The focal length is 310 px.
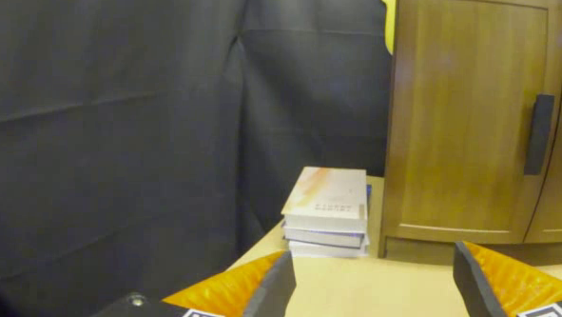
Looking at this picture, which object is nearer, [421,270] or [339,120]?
[421,270]

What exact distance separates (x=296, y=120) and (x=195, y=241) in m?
0.59

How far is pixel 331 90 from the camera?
3.003 feet

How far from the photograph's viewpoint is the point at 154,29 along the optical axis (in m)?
0.74

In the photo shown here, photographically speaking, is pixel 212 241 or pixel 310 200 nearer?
pixel 310 200

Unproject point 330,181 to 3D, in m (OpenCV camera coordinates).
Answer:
(0.123, 0.067, 0.769)

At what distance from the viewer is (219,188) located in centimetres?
105.1

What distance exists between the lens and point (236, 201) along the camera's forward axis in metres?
1.15

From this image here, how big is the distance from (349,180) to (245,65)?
22.15 inches

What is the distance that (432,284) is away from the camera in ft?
1.72

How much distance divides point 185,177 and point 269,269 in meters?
0.85

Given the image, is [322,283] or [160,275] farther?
[160,275]

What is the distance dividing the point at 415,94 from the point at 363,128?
19.02 inches

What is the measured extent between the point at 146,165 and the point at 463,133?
0.80 meters

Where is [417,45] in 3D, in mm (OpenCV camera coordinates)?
(208, -198, 404)

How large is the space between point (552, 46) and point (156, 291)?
4.124ft

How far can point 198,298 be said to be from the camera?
4.58 inches

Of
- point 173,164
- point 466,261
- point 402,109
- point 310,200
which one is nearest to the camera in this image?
point 466,261

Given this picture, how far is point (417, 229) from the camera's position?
0.53 metres

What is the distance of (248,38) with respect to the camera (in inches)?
37.91

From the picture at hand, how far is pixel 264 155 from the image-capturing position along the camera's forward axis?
106.9cm

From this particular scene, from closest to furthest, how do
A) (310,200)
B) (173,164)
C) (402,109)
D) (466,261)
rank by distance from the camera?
1. (466,261)
2. (402,109)
3. (310,200)
4. (173,164)

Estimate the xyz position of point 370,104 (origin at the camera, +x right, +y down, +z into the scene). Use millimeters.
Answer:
(273, -187, 886)
